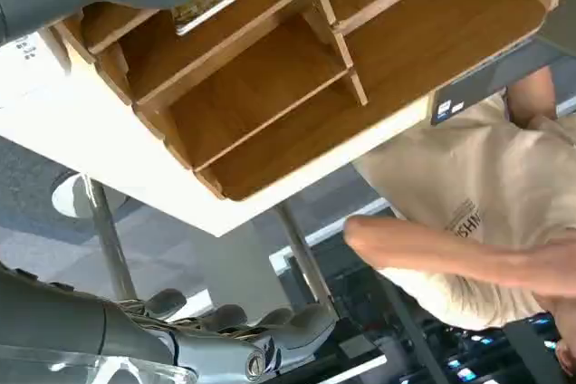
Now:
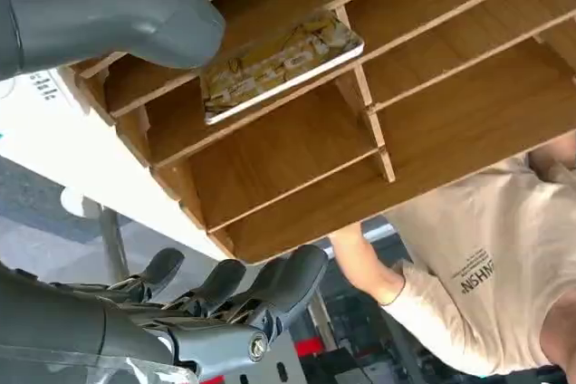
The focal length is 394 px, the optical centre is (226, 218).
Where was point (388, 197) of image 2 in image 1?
[363, 121]
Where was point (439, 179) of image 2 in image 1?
[409, 97]
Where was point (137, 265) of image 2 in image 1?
[136, 263]
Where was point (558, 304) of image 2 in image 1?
[547, 247]
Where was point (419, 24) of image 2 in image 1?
out of view
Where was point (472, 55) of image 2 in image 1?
out of view
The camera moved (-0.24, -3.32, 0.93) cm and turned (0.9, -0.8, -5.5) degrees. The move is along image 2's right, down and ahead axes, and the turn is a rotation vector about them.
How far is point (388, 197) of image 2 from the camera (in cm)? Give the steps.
In image 1: (363, 121)
Lens distortion: small
With the camera's turn undone = (363, 121) rotated by (-0.9, 0.8, 5.5) degrees = (377, 141)
Disparity in y = 141 - 197 = -56 px
Pixels from centre = 141 - 218 = -77 px
Depth = (focal length * move down - pixels from centre * move ahead) / disparity = (394 * (-3.32) - (-77) * 0.93) / (-56) = (-1308.08 - (-71.61)) / (-56) = -1236.47 / (-56) = 22.1 cm
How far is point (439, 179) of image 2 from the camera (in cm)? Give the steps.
In image 1: (409, 97)
Lens distortion: small
With the camera's turn undone = (409, 97) rotated by (-0.9, 0.8, 5.5) degrees = (425, 121)
Disparity in y = 121 - 179 = -58 px
Pixels from centre = 121 - 218 = -97 px
Depth = (focal length * move down - pixels from centre * move ahead) / disparity = (394 * (-3.32) - (-97) * 0.93) / (-58) = (-1308.08 - (-90.21)) / (-58) = -1217.87 / (-58) = 21.0 cm
